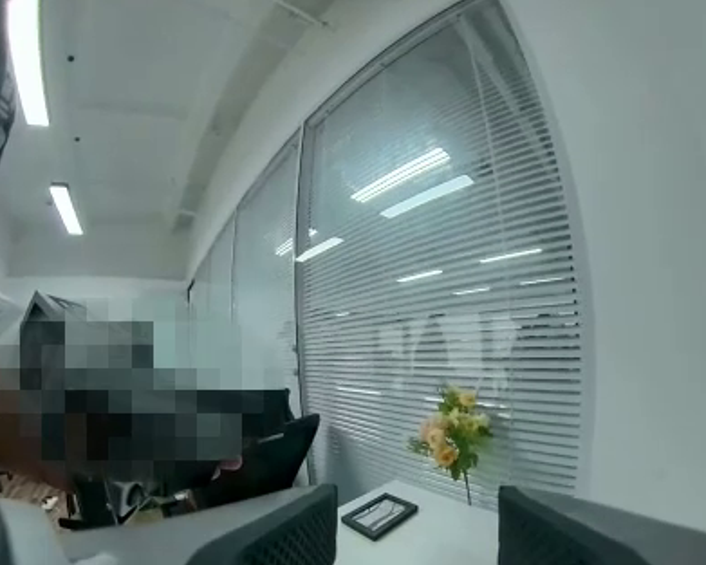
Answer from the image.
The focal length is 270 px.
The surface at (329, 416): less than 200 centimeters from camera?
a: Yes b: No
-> a: Yes
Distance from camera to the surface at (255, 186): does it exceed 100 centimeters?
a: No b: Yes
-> b: Yes
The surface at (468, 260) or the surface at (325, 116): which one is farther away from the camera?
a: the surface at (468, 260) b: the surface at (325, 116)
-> b: the surface at (325, 116)
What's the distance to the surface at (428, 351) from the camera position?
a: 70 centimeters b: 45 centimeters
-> a: 70 centimeters
